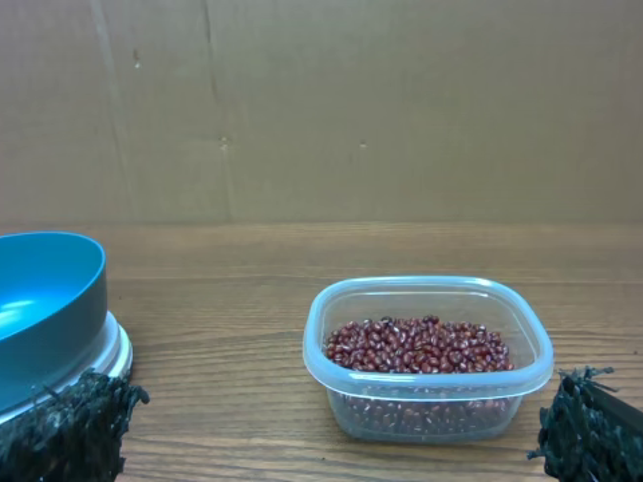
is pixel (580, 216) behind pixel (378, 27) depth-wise Yes
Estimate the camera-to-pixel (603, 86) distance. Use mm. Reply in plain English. Relative to the camera, pixel (603, 86) sits at a depth of 532 mm.
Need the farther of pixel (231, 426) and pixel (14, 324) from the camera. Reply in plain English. Of pixel (231, 426) and pixel (14, 324), the camera is farther from pixel (14, 324).
